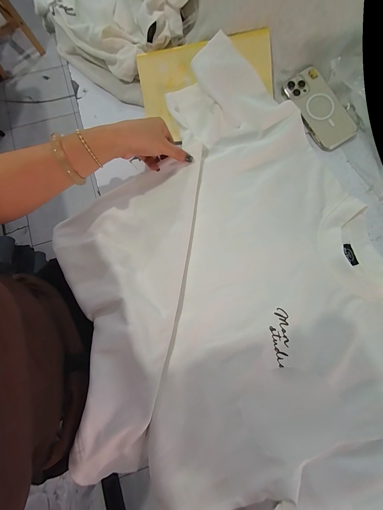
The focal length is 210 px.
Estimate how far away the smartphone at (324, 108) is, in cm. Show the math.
Opposite edges: (296, 74), (342, 144)
Physical size across the line of sight ≈ 16.3 cm
Apparent size = √((342 − 296)² + (144 − 74)²) = 84 px
Depth = focal length × physical size / apparent size = 210 × 16.3 / 84 = 40.8 cm
